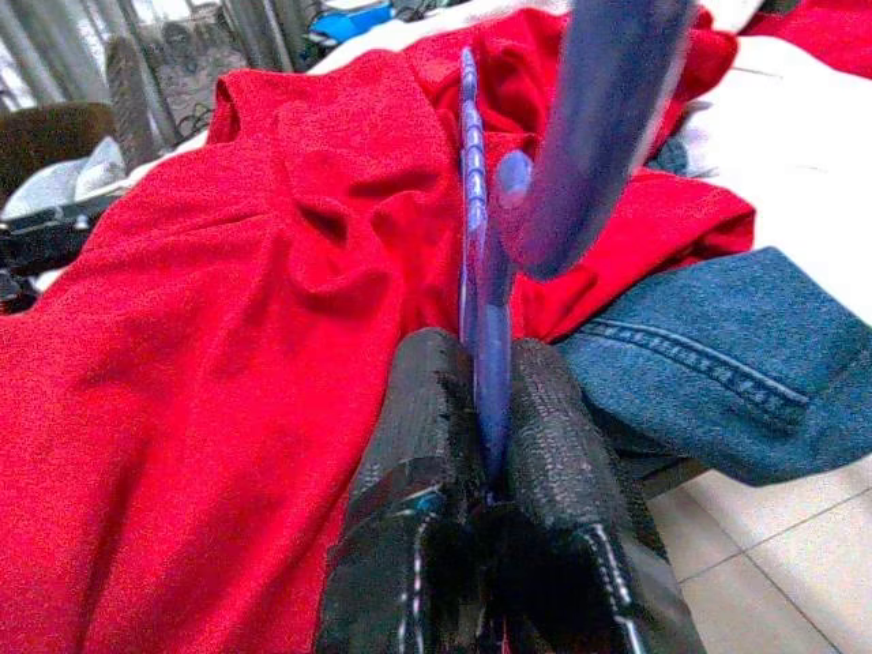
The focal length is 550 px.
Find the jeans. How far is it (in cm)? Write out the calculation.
Position in the image: (709, 369)
Edges: (695, 265), (755, 485)
Size in the image = √((755 - 695)² + (485 - 265)²) = 228 px
Physical size ≈ 7.3 cm
Depth = focal length × physical size / size in the image = 550 × 7.3 / 228 = 17.6 cm
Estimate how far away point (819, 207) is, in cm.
23.3
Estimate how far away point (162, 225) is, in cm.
23.2
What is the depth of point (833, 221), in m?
0.23
